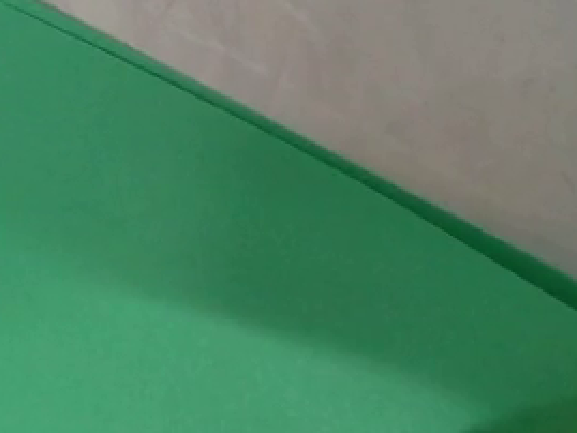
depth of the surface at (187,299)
~0.106m.

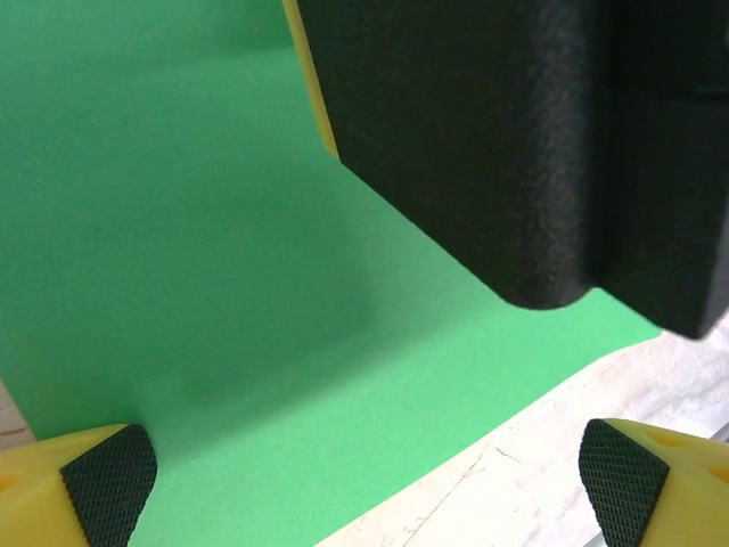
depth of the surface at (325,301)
~0.106m.

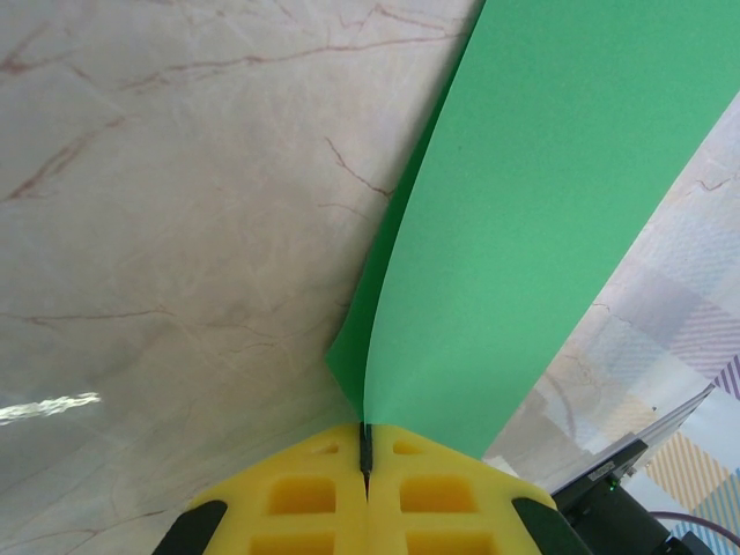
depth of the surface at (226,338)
~0.073m.

